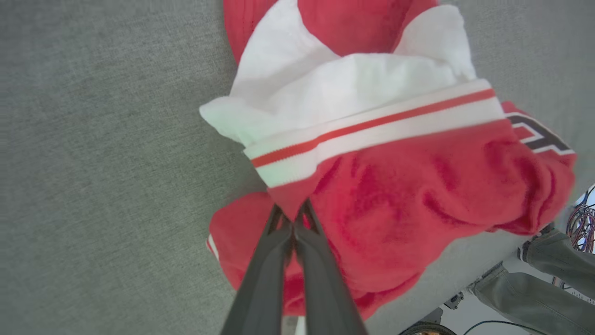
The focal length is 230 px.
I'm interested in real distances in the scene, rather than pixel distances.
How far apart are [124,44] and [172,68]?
0.088 ft

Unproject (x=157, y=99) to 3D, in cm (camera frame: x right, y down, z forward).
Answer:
(-8.0, -4.4, 12.6)

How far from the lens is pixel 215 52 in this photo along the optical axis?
0.133m

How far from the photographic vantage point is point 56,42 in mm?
109

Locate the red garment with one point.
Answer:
(418, 196)

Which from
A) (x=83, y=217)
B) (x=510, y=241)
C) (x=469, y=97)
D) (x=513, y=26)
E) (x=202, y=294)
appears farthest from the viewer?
(x=510, y=241)

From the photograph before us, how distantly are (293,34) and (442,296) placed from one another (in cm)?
30.0

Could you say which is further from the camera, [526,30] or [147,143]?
[526,30]

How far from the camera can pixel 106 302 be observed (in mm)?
133

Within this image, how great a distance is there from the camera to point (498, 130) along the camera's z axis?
102 mm

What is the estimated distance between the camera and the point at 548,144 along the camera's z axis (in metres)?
0.108

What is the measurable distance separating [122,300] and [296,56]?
0.182 meters

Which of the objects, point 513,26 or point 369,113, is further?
point 513,26

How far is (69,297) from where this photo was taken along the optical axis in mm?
126

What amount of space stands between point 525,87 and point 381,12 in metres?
0.207

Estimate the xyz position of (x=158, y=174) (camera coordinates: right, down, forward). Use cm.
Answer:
(-8.2, -0.2, 13.2)

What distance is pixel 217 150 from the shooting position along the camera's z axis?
0.140 meters

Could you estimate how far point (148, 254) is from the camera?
13.6cm
